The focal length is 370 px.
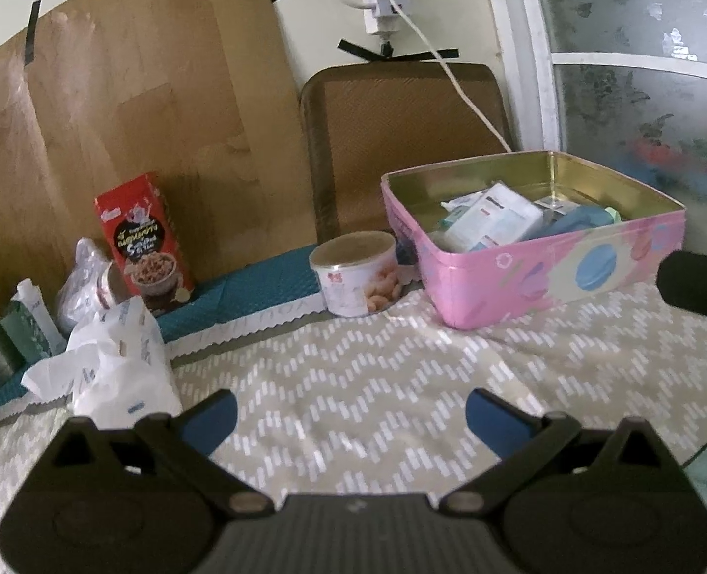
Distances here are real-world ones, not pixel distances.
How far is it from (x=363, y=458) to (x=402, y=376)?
0.232 feet

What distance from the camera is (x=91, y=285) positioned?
42.4 centimetres

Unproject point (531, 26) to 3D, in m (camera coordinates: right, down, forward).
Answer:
(0.323, -0.486, 0.483)

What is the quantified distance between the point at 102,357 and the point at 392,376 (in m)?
0.225

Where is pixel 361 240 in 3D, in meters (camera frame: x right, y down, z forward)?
(0.008, -0.045, 0.356)

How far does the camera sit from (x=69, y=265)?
0.464 metres

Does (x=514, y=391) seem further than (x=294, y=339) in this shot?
No

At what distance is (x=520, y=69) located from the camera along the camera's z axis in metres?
0.536

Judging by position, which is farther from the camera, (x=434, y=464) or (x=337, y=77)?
(x=337, y=77)

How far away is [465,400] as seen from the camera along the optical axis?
22.0 cm

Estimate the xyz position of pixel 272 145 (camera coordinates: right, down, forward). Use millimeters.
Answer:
(-120, -212, 508)

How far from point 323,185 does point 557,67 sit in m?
0.480

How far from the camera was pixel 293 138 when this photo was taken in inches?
20.19

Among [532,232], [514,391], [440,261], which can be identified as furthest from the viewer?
[532,232]

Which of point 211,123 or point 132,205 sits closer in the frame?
point 132,205

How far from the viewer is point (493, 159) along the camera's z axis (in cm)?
50.6

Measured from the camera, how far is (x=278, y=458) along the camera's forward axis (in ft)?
0.690

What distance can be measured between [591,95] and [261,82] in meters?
0.532

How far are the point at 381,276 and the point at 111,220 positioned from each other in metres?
0.340

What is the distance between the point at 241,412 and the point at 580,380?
0.799 feet

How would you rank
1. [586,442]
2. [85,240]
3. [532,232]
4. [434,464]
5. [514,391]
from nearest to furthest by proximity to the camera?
[586,442]
[434,464]
[514,391]
[532,232]
[85,240]

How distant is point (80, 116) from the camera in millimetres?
381

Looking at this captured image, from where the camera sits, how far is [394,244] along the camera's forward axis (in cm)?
32.7
